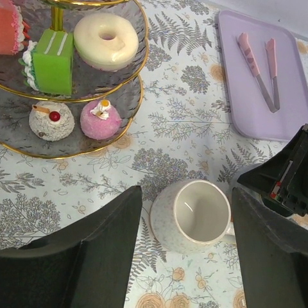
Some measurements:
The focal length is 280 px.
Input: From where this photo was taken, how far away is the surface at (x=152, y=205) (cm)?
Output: 37.6 cm.
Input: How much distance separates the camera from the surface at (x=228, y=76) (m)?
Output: 0.531 m.
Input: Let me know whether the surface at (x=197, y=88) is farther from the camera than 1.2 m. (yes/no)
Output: No.
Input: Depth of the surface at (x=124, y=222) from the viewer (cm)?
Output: 11.5 cm.
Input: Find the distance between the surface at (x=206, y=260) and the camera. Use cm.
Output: 40.3 cm.
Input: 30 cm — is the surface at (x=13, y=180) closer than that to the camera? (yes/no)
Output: No.
